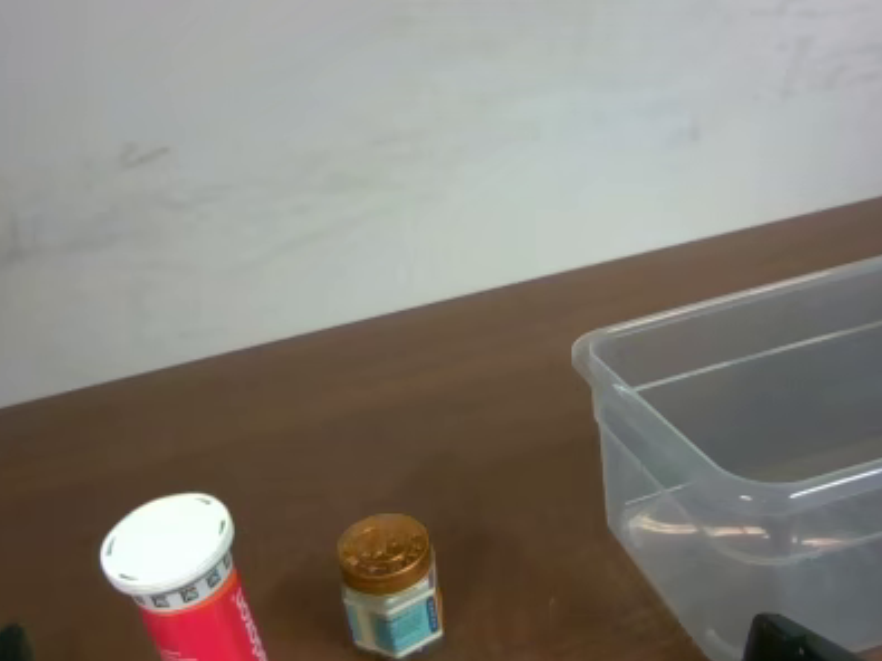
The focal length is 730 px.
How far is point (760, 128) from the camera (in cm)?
63.8
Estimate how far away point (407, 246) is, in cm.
61.6
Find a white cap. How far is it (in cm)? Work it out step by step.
Position in the image: (173, 537)
Opposite edges: (107, 573), (227, 513)
Apparent span = sqrt((227 - 107)**2 + (573 - 513)**2) = 134 px
Physical span ~ 3.1 cm
Distance = focal length * physical span / apparent span = 730 * 3.1 / 134 = 16.9 cm
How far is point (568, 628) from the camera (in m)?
0.308
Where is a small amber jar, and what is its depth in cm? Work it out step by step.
Position in the image: (385, 545)
Opposite edges: (379, 517), (402, 660)
Apparent span = sqrt((402 - 379)**2 + (660 - 517)**2) = 145 px
Physical span ~ 6.1 cm
Distance = focal length * physical span / apparent span = 730 * 6.1 / 145 = 30.7 cm
